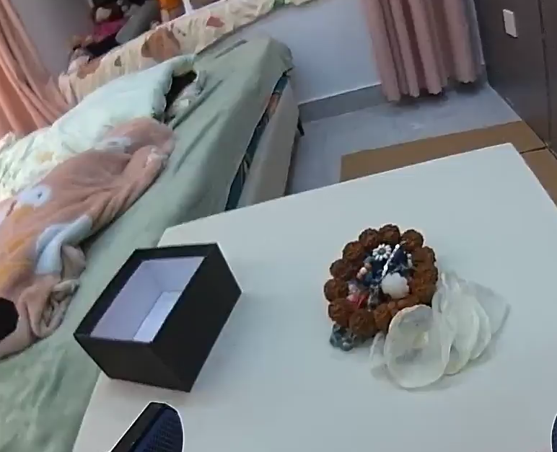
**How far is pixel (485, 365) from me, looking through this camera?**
25 centimeters

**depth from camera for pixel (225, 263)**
39 centimeters

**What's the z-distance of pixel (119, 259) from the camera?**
57 centimeters

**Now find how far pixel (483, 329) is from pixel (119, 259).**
47 centimeters

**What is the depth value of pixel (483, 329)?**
27 centimeters

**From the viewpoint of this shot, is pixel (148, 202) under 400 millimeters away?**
nope

